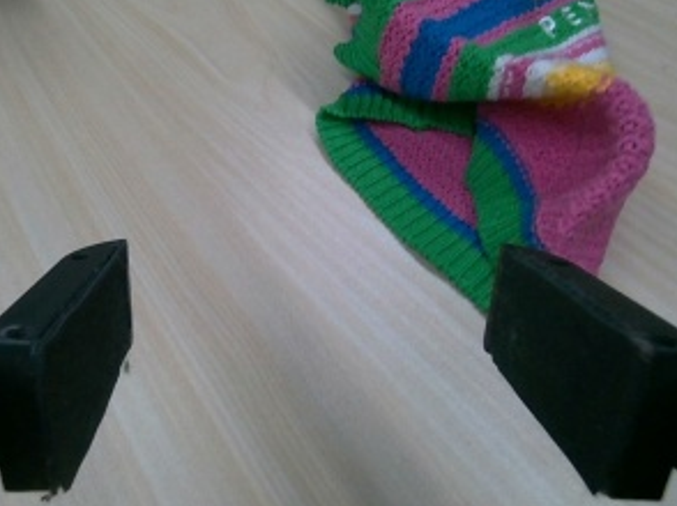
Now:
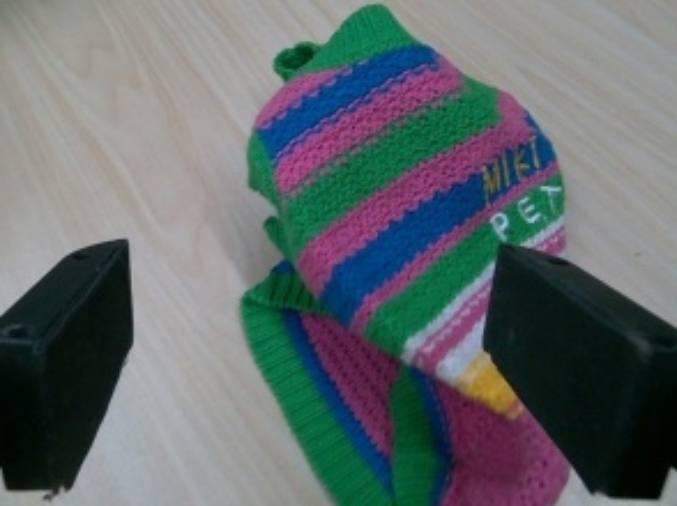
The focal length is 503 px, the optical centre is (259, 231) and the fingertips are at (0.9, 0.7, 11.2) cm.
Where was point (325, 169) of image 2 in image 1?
out of view
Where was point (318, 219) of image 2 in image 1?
out of view
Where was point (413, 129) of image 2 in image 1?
out of view
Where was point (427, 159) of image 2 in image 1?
out of view
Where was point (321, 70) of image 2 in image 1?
out of view
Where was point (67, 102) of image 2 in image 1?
[128, 0]
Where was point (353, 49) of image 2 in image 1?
out of view
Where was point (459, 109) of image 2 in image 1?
out of view
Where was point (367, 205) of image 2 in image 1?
out of view
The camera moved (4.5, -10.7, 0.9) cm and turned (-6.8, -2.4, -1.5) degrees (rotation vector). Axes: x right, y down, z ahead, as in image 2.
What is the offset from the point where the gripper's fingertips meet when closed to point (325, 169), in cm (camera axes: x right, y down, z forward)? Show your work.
Same point in image 1: out of view, so can't triangulate
Depth by eye ≈ 16.7 cm
Right of the camera = (x - centre x) * depth / focal length = (325 - 259) * 16.7 / 503 = 2.2 cm
Down from the camera = (y - centre y) * depth / focal length = (169 - 231) * 16.7 / 503 = -2.1 cm
Offset = (right, down, depth) - fingertips = (2.2, -2.1, 16.7) - (0.9, 0.7, 11.2) = (1.3, -2.8, 5.5) cm
Is that point where the fingertips would close? no
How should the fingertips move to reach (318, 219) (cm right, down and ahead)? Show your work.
Same point in image 1: out of view, so can't triangulate
Depth by eye ≈ 16.5 cm
Right of the camera = (x - centre x) * depth / focal length = (318 - 259) * 16.5 / 503 = 1.9 cm
Down from the camera = (y - centre y) * depth / focal length = (219 - 231) * 16.5 / 503 = -0.4 cm
Offset = (right, down, depth) - fingertips = (1.9, -0.4, 16.5) - (0.9, 0.7, 11.2) = (1.0, -1.1, 5.3) cm
Is that point where the fingertips would close? no
